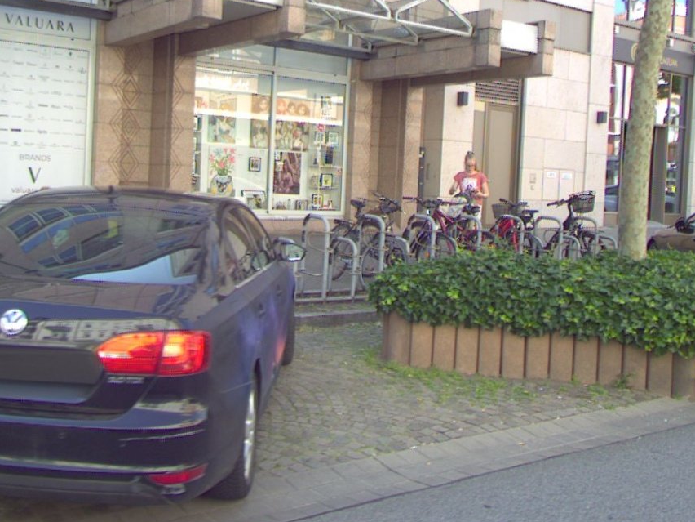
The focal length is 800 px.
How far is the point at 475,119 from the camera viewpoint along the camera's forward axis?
60.5ft

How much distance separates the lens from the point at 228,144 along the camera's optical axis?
1502 cm

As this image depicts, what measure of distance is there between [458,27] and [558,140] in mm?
7536

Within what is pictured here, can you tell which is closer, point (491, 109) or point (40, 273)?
point (40, 273)

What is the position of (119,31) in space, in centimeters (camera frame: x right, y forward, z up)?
(-347, 1172, 335)

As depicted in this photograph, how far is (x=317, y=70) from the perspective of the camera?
1549cm

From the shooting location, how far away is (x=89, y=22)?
1241 centimetres

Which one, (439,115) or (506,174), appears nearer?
(439,115)

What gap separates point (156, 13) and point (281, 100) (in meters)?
5.20

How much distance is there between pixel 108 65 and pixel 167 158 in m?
1.80

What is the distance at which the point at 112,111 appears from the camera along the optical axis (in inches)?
500

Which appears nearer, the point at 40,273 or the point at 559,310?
the point at 40,273

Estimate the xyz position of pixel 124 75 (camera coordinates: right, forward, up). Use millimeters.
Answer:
(-3915, 13537, 3103)

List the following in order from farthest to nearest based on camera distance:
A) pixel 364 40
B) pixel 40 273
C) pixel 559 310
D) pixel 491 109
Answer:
pixel 491 109
pixel 364 40
pixel 559 310
pixel 40 273

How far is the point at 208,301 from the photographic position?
368cm

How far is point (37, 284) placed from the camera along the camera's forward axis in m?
3.34

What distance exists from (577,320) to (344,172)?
9778mm

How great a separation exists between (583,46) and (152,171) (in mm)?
11904

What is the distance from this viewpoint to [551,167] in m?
20.1

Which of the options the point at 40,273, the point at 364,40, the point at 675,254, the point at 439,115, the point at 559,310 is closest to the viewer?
the point at 40,273

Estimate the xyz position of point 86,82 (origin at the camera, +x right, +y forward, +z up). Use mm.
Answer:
(-4230, 12493, 2761)

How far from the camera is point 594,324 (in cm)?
666

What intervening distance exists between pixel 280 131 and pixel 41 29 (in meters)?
5.24
